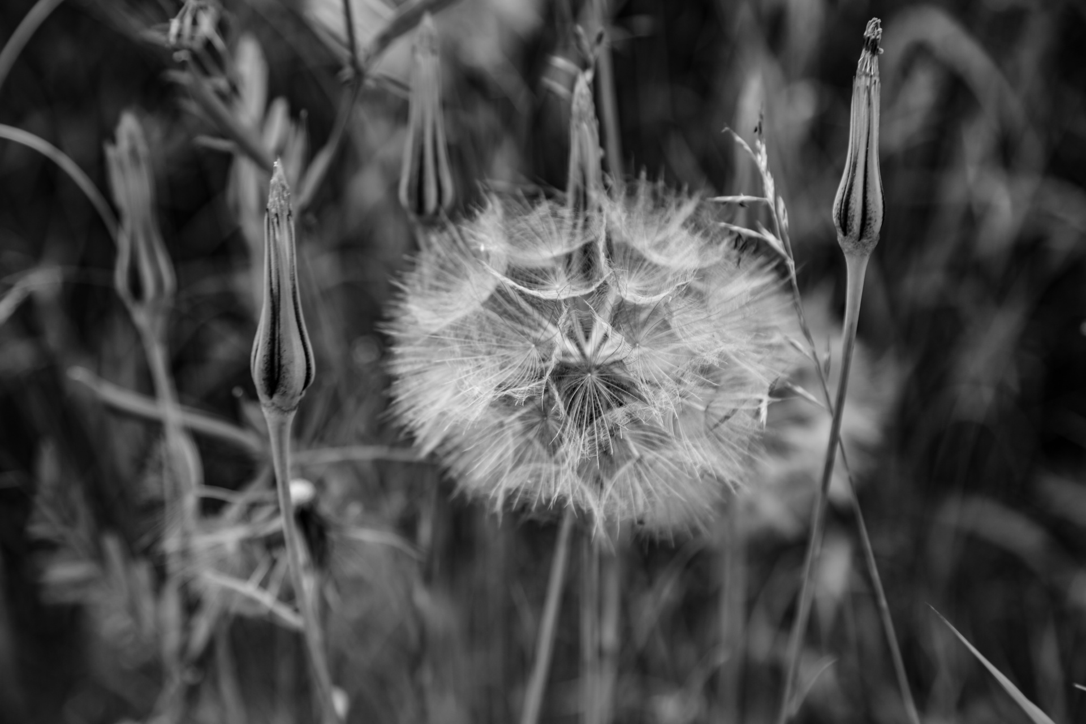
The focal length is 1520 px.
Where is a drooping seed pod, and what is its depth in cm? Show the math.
Location: (281, 311)
Edge pixels: (277, 162), (284, 412)
Size in pixels = √((284 − 277)² + (412 − 162)²) = 250 px
Actual size ≈ 4.1 cm
Distance from the camera = focal length × actual size ÷ size in pixels = 1520 × 4.1 ÷ 250 = 24.9 cm
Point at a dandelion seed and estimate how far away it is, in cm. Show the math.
Location: (591, 349)
Edge pixels: (395, 317), (770, 382)
Size in pixels = √((770 − 395)² + (382 − 317)²) = 381 px
Actual size ≈ 7.5 cm
Distance from the camera = focal length × actual size ÷ size in pixels = 1520 × 7.5 ÷ 381 = 29.9 cm
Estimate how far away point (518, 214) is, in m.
0.310
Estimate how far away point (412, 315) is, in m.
0.306
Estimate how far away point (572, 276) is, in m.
0.303
